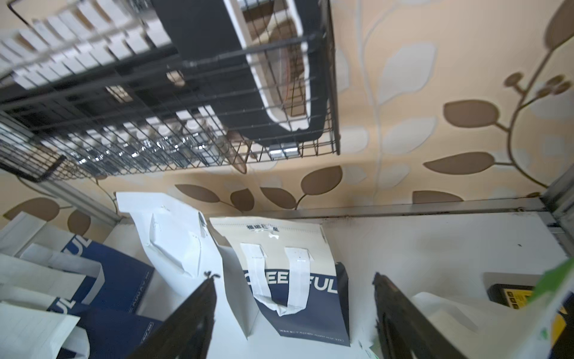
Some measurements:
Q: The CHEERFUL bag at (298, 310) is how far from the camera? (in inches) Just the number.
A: 10.8
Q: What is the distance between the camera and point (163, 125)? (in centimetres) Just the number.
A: 17.4
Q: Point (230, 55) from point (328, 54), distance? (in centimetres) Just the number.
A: 5.9
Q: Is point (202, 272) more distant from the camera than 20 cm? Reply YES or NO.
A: YES.
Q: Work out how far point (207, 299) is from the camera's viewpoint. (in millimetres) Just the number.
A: 91
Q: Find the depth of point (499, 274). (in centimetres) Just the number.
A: 32.8
